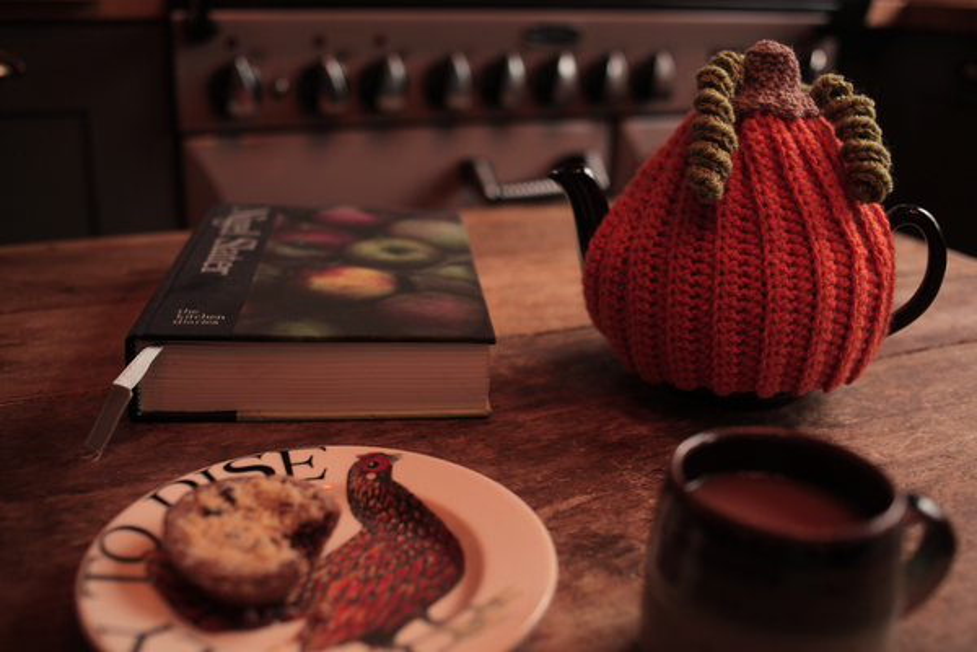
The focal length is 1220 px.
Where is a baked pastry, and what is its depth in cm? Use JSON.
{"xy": [249, 537], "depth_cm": 51.8}
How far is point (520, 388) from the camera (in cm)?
71.5
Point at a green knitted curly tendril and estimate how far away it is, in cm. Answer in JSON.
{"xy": [714, 126], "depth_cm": 61.4}
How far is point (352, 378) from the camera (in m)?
0.661
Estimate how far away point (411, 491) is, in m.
0.571
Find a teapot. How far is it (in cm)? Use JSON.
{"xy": [753, 240], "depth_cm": 62.1}
